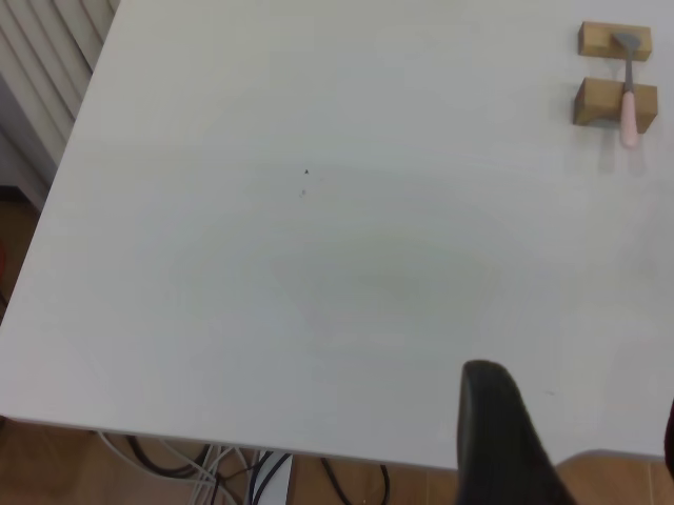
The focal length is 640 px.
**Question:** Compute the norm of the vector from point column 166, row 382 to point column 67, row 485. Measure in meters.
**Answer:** around 1.20 meters

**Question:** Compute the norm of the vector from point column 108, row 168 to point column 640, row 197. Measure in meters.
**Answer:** around 0.45 meters

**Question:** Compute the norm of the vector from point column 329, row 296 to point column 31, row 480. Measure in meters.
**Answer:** around 1.30 meters

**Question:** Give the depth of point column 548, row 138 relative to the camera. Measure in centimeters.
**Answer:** around 56 centimeters

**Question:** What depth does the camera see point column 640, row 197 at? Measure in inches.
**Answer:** around 21 inches

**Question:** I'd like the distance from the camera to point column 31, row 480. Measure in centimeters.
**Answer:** around 149 centimeters

